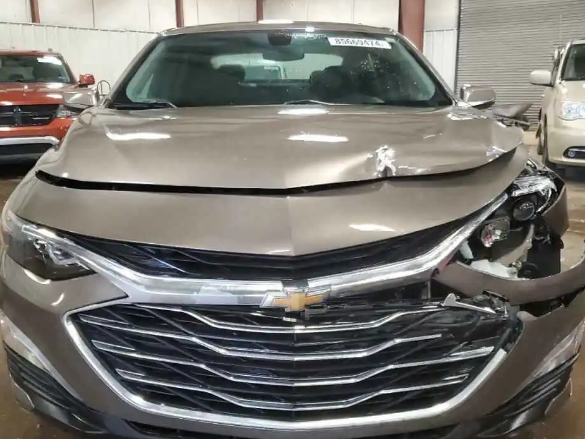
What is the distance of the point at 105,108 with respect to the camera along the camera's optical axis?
2325mm

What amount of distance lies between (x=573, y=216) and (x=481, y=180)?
3641 mm

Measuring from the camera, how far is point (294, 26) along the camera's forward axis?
2725 millimetres

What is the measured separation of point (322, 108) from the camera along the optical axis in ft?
6.79

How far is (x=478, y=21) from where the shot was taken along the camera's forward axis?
12.8 metres

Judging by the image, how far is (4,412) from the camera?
6.33 feet

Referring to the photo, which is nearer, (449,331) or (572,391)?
(449,331)

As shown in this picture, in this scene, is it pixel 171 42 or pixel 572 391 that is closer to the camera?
pixel 572 391

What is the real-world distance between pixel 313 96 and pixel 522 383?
4.51ft

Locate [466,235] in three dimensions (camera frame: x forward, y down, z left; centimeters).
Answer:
(133, 4, -38)

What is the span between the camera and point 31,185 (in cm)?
155

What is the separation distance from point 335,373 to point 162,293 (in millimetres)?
404

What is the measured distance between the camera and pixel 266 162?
56.0 inches

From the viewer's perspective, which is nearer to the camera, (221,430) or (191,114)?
(221,430)

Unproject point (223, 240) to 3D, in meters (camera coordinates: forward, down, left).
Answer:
(1.24, 0.04, 0.14)

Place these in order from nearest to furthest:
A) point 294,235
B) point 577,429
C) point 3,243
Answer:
point 294,235
point 3,243
point 577,429

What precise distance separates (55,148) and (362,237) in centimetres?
108

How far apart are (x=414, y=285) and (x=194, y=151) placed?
64 cm

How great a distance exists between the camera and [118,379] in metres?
1.31

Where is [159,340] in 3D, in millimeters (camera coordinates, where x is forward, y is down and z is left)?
(1288, 261, 287)

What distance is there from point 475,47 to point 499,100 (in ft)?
4.05

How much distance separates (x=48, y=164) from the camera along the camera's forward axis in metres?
1.61

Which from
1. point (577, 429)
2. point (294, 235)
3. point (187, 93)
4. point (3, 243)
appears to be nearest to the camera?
point (294, 235)
